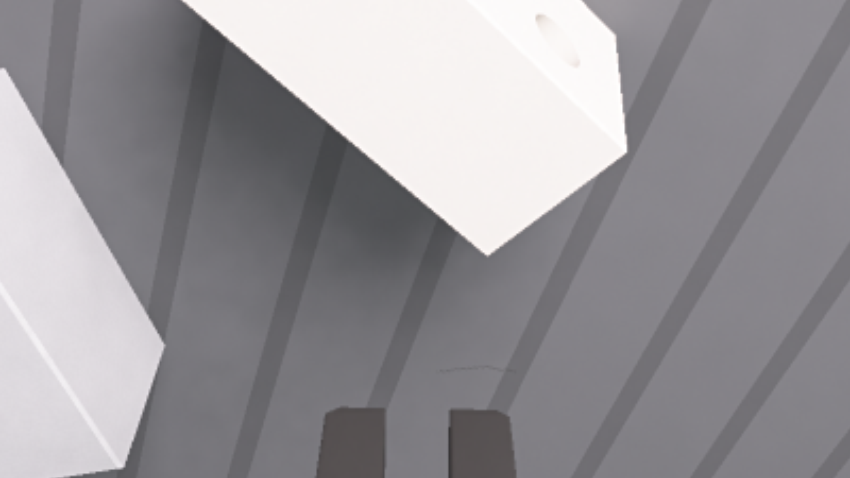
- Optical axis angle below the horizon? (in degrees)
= 53
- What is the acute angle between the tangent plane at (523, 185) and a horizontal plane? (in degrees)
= 0
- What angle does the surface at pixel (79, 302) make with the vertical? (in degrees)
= 0
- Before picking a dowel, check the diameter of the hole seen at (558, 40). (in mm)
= 11
